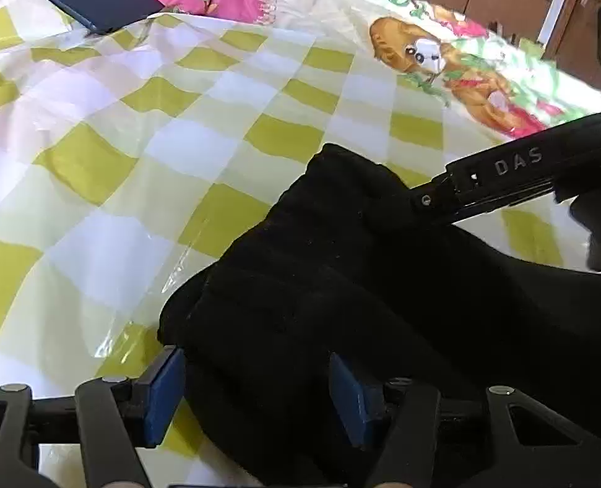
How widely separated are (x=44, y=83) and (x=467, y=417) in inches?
13.30

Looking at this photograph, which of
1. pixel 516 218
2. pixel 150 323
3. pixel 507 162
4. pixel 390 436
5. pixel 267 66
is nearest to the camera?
pixel 390 436

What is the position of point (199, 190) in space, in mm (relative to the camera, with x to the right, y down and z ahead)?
(-61, -33, 274)

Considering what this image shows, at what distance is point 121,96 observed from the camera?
1.059 ft

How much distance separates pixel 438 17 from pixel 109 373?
1052mm

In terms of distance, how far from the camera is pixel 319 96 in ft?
1.42

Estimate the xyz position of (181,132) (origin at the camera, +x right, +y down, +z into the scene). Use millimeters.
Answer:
(-84, -80, 312)

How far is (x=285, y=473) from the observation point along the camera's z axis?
151 mm

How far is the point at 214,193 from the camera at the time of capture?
0.28 m

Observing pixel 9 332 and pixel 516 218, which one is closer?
pixel 9 332

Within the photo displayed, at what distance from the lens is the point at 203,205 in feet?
0.88

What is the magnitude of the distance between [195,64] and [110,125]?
0.16 metres

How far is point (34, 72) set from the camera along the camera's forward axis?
0.952ft

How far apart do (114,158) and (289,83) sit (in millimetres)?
228

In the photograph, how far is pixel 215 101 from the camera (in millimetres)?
361

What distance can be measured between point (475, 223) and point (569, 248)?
101 millimetres

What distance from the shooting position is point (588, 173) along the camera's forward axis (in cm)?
17.6

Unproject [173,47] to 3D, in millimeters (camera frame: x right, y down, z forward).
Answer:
(-129, -207, 436)

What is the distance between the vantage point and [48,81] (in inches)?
11.42

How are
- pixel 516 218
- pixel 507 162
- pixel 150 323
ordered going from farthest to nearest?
1. pixel 516 218
2. pixel 150 323
3. pixel 507 162

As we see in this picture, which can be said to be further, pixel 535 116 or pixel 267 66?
pixel 535 116

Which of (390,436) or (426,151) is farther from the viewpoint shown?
(426,151)

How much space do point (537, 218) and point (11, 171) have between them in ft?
1.33
